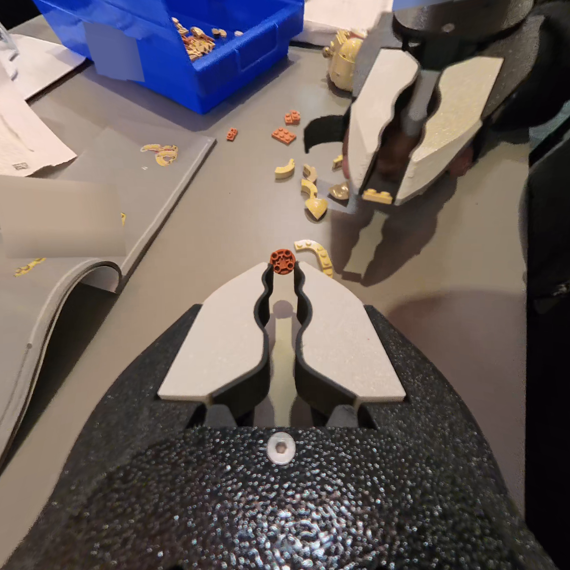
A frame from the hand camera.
**Question:** depth from camera for the point at (240, 67)
In cm, please. Return JSON.
**Answer:** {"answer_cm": 27.5}

**Question:** Depth reading at the point at (107, 348)? In cm, please. Return JSON.
**Answer:** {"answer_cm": 17.2}

**Question:** how far away is the point at (78, 366) from the camera in this shot
In cm, please. Return JSON.
**Answer:** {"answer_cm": 16.6}

**Question:** Compute the depth of the point at (202, 261) in camera coordinates. In cm, please. Return JSON.
**Answer:** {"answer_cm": 20.4}

**Question:** Is the distance from the camera to the point at (507, 391) greater than the distance to the point at (35, 542)? Return JSON.
**Answer:** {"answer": true}

**Question:** Camera-to-point at (213, 43) range? In cm, please. Return JSON.
**Answer:** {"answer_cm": 35.1}

